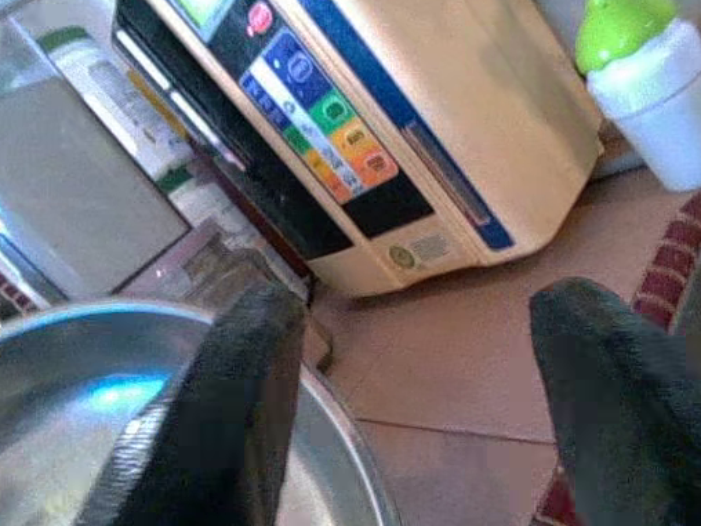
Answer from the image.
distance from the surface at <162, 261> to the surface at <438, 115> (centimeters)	21.0
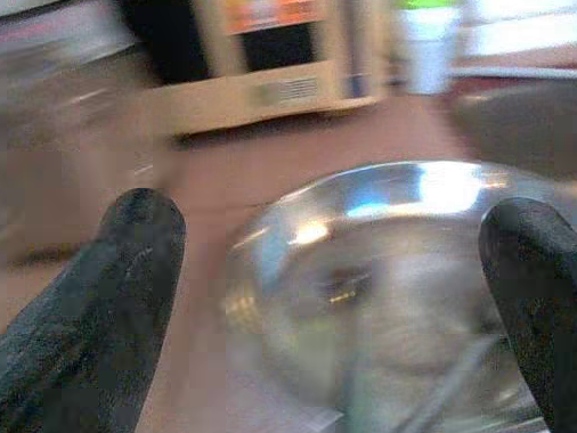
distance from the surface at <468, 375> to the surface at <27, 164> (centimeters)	25.9
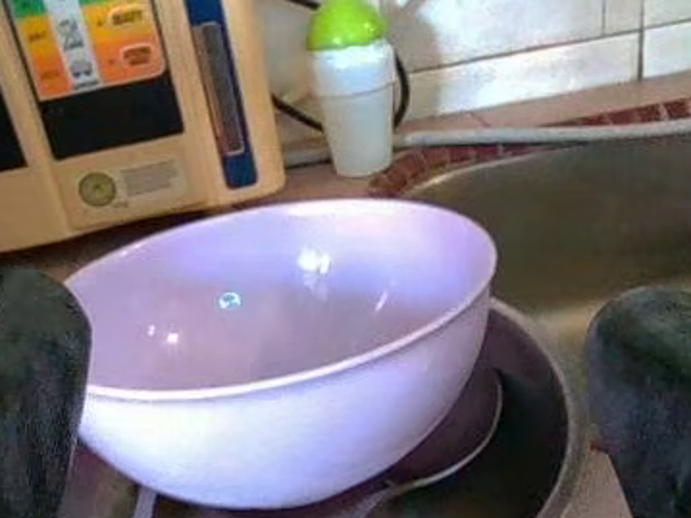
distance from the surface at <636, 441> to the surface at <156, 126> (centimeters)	35.8
